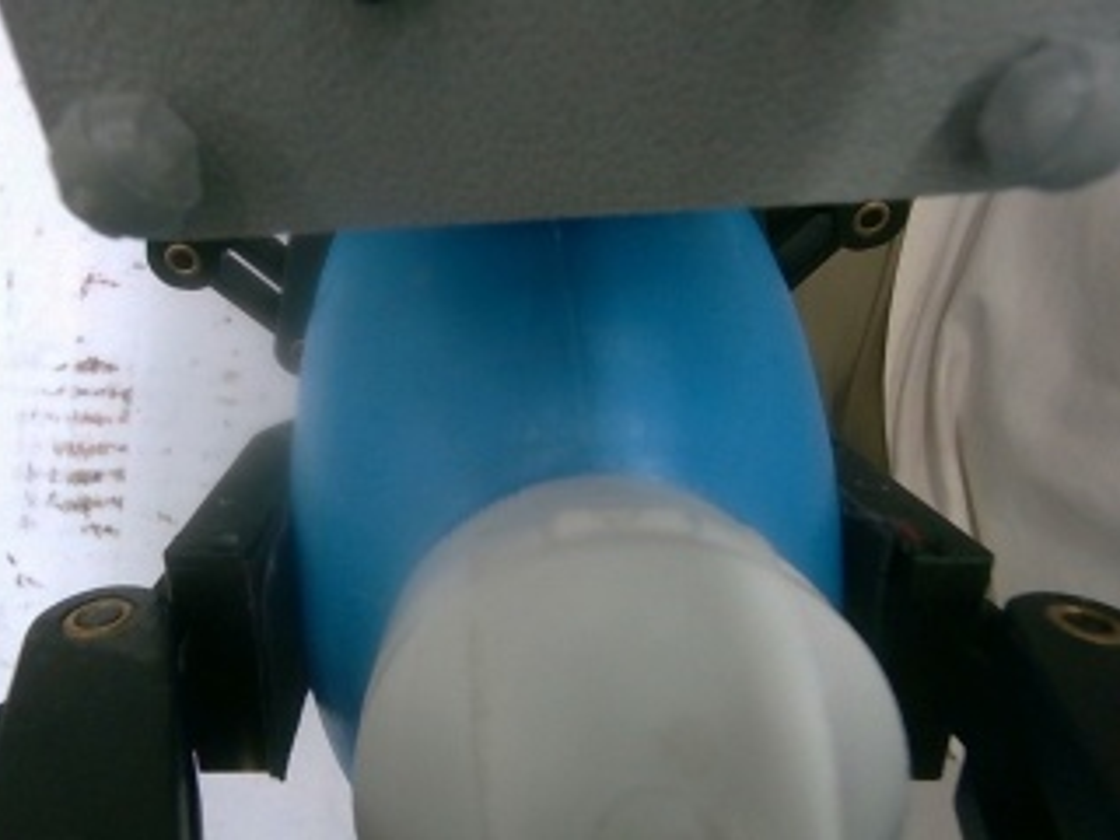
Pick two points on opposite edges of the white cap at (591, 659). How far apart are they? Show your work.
Physical span ≈ 3.6 cm
Opposite edges: (379, 659), (869, 659)
Span in pixels = 869 - 379 = 490 px
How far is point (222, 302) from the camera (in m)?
0.309
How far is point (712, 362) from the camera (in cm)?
7.3
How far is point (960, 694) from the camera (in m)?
0.074
